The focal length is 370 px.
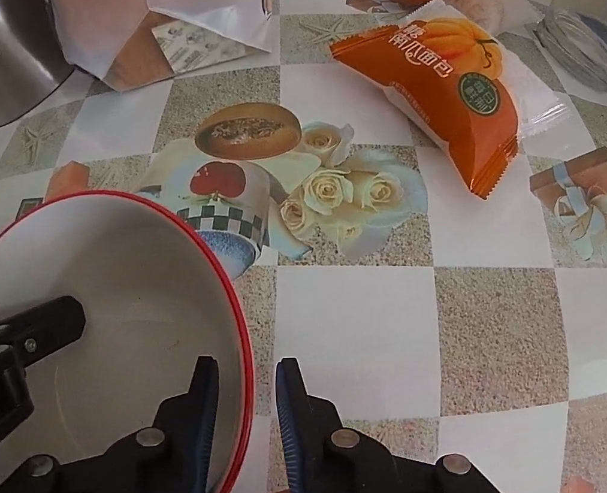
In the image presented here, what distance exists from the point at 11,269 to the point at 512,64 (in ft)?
0.76

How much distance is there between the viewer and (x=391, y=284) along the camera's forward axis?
0.482 ft

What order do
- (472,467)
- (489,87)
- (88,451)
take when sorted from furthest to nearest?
(489,87)
(88,451)
(472,467)

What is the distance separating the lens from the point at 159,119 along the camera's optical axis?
7.33 inches

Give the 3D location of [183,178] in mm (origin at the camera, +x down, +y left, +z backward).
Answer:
(-33, 57, -170)

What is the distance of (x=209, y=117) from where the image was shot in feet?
0.60

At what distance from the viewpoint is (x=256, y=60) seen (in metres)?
0.20

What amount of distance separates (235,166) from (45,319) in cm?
10.8

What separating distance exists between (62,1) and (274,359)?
19.2cm

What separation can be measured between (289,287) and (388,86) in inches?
4.31

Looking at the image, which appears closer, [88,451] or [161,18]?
[88,451]

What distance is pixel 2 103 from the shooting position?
0.627ft

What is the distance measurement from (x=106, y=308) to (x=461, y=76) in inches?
7.24

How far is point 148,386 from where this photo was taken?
0.429 ft

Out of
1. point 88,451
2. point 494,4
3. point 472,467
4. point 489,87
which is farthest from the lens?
point 494,4

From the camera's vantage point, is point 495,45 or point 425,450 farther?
point 495,45

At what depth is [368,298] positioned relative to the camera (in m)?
0.14

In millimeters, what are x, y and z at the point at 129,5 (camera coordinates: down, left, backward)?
(-116, 75, -132)

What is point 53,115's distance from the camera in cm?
20.1

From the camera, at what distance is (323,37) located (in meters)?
0.21

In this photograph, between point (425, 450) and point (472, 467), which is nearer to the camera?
point (472, 467)

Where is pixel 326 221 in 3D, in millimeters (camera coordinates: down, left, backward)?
(-11, -10, -159)
